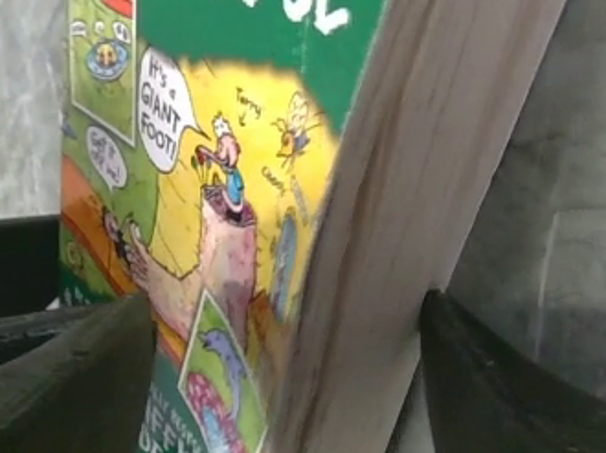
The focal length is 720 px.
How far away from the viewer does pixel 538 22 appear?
11.1cm

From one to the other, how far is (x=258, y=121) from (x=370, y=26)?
34mm

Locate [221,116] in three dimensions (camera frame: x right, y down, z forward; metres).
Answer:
(-0.016, -0.021, 0.140)

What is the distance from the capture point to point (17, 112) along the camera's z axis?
0.994ft

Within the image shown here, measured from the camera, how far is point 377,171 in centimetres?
11.6

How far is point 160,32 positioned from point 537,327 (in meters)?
0.097

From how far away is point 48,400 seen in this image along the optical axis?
0.091 m

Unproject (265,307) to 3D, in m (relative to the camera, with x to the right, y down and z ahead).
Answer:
(-0.007, 0.015, 0.138)

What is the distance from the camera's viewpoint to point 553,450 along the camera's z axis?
70mm

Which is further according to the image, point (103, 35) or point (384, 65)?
point (103, 35)

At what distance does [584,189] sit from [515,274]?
2.2 cm

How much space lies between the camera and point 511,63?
0.114 m

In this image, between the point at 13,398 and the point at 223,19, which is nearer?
the point at 13,398

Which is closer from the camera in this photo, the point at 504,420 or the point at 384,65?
the point at 504,420

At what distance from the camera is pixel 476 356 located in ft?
0.344

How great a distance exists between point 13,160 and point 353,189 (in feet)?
0.803

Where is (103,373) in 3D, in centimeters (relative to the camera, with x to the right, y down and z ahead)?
(-3.1, 2.3, 11.2)

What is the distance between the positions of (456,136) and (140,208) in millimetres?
91

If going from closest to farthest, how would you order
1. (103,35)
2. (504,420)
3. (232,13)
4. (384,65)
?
(504,420), (384,65), (232,13), (103,35)

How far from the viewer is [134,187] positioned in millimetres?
181

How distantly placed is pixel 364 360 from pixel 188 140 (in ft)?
0.192

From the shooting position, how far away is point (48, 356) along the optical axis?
0.347 ft

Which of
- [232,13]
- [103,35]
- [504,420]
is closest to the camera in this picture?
[504,420]
